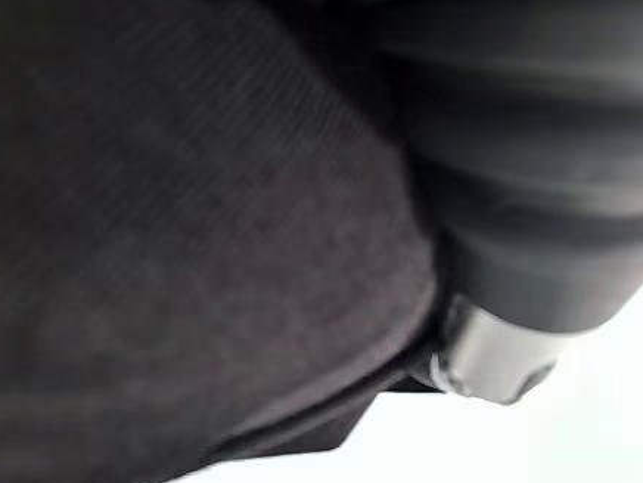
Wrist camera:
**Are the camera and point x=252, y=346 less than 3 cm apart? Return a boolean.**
False

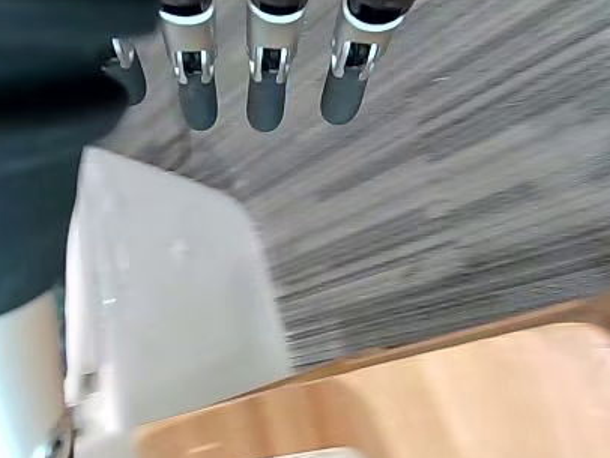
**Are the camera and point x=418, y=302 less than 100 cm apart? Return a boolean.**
True

